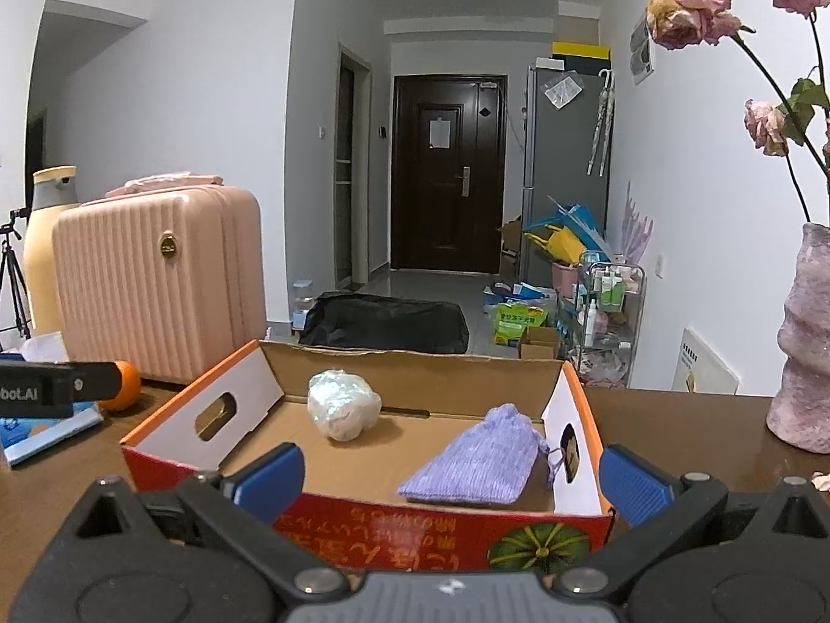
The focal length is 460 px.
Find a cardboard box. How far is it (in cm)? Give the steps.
Location: (538, 342)
Endpoints: (519, 343), (560, 343)
Size in the image = 560 - 519 = 41 px
Physical size ≈ 19.9 cm
Depth = focal length · physical size / size in the image = 460 · 19.9 / 41 = 223.3 cm
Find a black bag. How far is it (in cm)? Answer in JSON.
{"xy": [345, 320], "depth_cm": 132.1}
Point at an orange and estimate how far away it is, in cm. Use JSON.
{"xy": [129, 391], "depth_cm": 41.8}
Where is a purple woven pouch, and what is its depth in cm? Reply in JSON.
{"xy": [487, 463], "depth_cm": 31.2}
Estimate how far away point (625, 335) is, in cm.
195.3
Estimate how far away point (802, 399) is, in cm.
38.2
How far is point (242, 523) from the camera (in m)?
0.069
